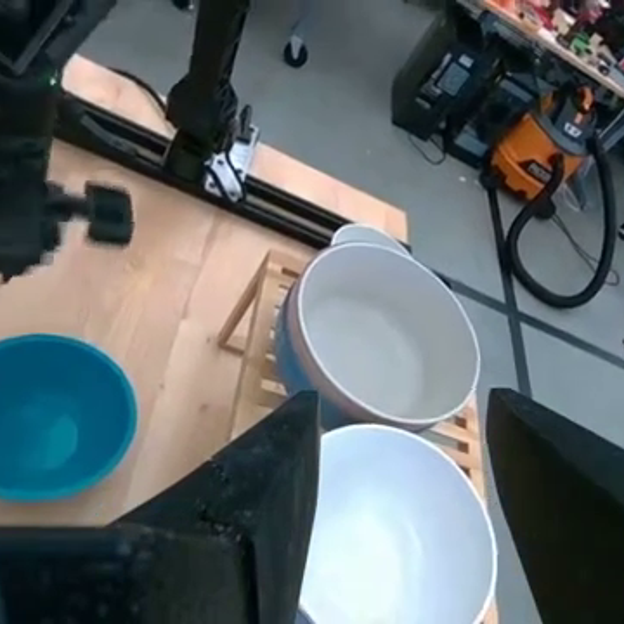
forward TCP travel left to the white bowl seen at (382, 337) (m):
0.391
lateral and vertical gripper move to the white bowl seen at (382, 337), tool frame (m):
0.022 to the right, 0.149 down
